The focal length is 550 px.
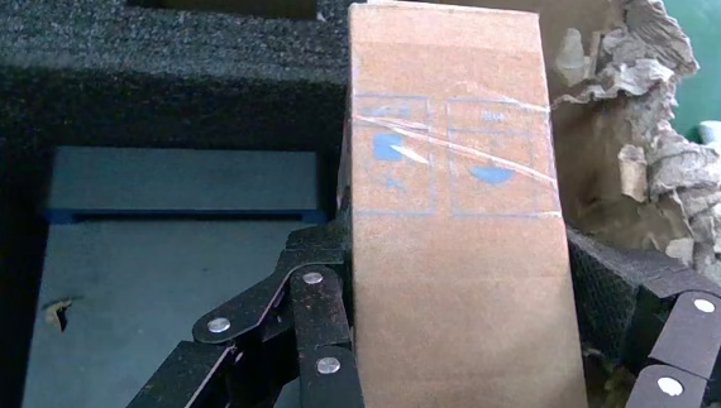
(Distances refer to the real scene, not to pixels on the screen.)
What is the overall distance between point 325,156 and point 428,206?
0.792 feet

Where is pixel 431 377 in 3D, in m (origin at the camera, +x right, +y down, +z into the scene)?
(0.015, 0.036, 0.115)

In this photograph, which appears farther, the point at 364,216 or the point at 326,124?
the point at 326,124

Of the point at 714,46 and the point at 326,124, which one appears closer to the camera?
the point at 326,124

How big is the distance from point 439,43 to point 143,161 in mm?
256

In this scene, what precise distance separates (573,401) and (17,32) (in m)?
0.294

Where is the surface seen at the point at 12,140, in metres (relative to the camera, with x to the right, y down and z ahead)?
(-0.199, -0.036, 0.334)

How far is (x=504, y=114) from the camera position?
0.440ft

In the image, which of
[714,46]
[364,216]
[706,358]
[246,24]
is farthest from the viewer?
[714,46]

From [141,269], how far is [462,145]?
26.9 cm

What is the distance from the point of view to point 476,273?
122 millimetres

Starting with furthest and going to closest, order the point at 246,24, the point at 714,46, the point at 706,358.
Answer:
the point at 714,46, the point at 246,24, the point at 706,358

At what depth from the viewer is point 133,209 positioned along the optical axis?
1.112 feet

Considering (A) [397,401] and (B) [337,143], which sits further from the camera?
(B) [337,143]

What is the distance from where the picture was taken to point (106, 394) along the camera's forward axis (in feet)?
1.042

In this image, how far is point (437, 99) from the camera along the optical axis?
0.440ft

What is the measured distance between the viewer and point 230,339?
10.2cm

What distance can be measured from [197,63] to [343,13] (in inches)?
3.39

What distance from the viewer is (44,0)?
0.286 m

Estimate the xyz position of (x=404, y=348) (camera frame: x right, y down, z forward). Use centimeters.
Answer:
(0.9, 3.0, 11.6)

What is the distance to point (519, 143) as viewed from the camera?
0.132 meters

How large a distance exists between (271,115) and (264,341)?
0.227m

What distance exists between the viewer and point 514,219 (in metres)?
0.126
